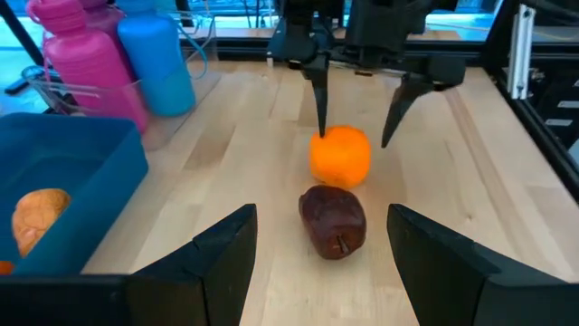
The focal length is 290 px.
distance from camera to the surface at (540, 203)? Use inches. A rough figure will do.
13
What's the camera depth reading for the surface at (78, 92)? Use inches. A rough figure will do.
14
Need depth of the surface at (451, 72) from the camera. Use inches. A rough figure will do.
11
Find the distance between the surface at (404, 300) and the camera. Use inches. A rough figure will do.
11
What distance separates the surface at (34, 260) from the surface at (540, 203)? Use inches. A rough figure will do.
20
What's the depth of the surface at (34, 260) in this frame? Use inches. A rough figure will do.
9
